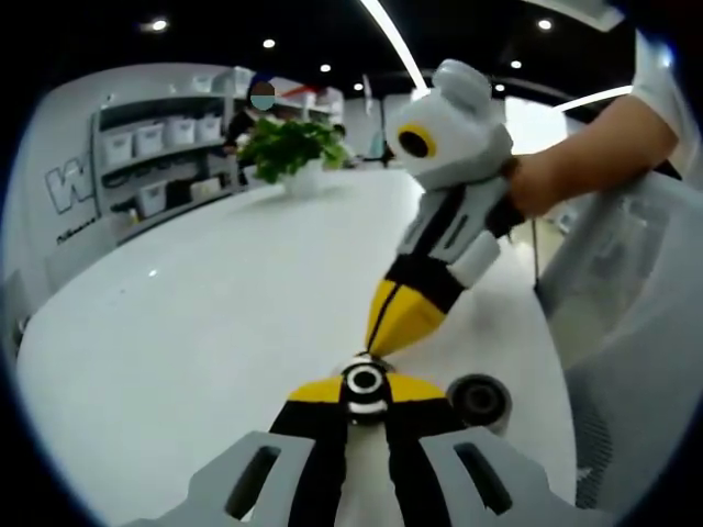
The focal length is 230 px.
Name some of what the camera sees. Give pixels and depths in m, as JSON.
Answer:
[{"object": "wheel", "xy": [365, 385], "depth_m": 0.122}]

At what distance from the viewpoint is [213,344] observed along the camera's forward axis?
171mm

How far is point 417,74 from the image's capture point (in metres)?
2.998

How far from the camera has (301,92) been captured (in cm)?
291.9

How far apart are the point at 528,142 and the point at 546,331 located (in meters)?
5.332

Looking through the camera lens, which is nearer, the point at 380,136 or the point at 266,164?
the point at 266,164

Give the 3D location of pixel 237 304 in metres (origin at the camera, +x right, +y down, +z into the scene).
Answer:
(-0.130, 0.037, 0.225)

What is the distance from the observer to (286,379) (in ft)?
0.474

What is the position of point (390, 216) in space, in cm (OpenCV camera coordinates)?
(6.5, -11.1, 47.8)

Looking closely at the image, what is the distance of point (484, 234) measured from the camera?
0.110m

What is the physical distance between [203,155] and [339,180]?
211.0 centimetres

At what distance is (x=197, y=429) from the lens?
3.85 inches

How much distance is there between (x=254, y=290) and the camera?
9.85 inches

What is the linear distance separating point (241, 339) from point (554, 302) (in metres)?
0.317

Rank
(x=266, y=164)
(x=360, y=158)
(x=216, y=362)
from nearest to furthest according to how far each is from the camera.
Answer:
(x=216, y=362) → (x=266, y=164) → (x=360, y=158)

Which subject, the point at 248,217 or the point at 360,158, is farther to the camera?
the point at 360,158

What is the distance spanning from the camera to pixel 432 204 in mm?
166

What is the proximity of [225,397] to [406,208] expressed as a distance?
0.524m
